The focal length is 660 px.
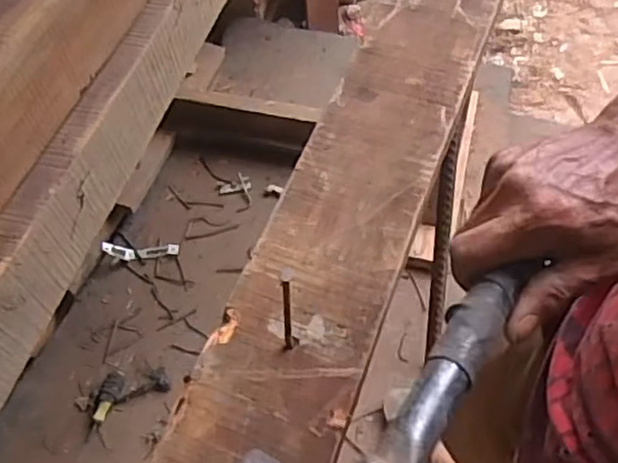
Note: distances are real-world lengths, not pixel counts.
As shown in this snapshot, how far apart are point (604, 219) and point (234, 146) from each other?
127.9 cm

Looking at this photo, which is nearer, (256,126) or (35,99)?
(35,99)

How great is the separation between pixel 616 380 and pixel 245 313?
0.782 feet

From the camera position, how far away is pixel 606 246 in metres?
0.350

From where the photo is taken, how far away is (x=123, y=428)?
3.983 feet

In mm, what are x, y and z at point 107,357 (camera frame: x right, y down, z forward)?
(-402, 251, 1295)

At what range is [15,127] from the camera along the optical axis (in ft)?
1.547

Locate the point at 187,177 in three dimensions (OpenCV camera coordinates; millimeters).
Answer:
(-284, -126, 1526)

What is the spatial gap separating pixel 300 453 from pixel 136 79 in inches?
13.29

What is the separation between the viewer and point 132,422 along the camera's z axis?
1221mm

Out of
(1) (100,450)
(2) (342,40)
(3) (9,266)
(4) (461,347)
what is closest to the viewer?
(4) (461,347)

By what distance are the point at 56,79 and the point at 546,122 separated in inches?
55.72

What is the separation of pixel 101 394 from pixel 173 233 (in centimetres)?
38.4

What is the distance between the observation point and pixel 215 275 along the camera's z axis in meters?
1.411

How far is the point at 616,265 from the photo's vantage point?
354 millimetres

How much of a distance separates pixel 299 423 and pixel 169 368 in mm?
908

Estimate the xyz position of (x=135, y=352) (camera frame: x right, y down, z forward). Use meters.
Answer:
(-0.349, 0.244, 1.309)

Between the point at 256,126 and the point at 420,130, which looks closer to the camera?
the point at 420,130

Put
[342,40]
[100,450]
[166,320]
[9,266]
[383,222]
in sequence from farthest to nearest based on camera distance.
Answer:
[342,40] → [166,320] → [100,450] → [383,222] → [9,266]

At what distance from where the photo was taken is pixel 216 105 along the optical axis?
1499mm

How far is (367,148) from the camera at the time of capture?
55.2cm

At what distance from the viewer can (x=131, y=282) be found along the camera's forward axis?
1.391m
